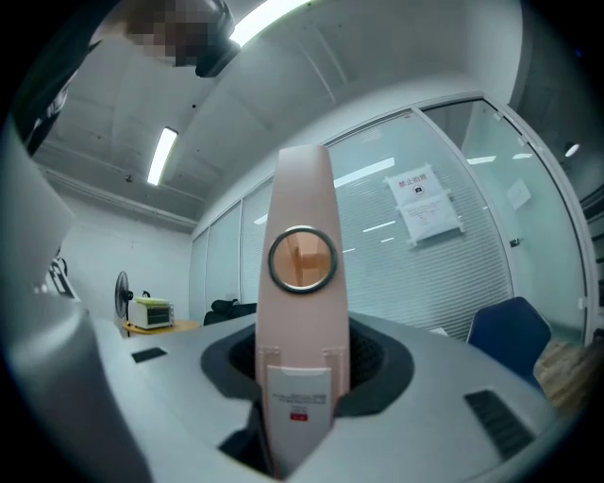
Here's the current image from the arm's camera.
Report the depth value at the point at (x=276, y=301). In feet, please. Leave out the unit. Answer: 0.2
How far does the camera sit from the point at (x=314, y=111) (feet)? Leave out the unit. Answer: 5.1
Tell me which of the point at (x=199, y=317) and the point at (x=186, y=236) is more distant from the lens. Answer: point at (x=186, y=236)
Say whether the point at (x=347, y=142) sits closer to the lens than the point at (x=228, y=158) does. Answer: Yes
Next, the distance between the point at (x=186, y=236) and the point at (x=347, y=142). In feet, please. Leave out the unit. Answer: 12.7
Range to the point at (x=389, y=235) (feet)? Leave out the unit. Answer: 2.7
